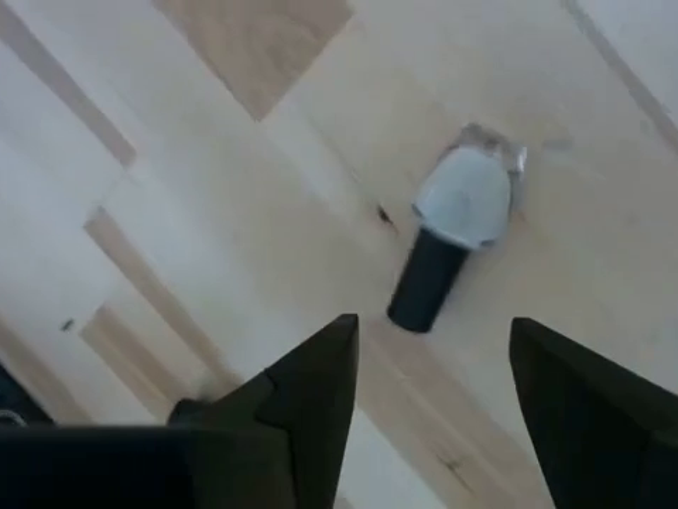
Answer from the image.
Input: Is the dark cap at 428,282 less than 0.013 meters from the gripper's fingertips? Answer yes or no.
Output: no
